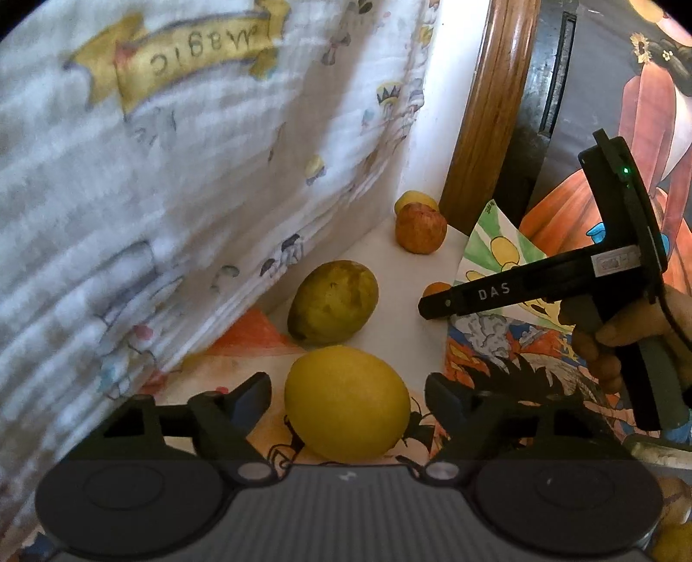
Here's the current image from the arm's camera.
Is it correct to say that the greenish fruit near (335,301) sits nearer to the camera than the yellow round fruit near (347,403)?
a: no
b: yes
a

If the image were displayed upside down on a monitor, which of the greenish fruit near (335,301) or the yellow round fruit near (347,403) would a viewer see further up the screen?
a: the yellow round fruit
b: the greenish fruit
a

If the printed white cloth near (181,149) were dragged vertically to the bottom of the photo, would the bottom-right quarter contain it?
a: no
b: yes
a

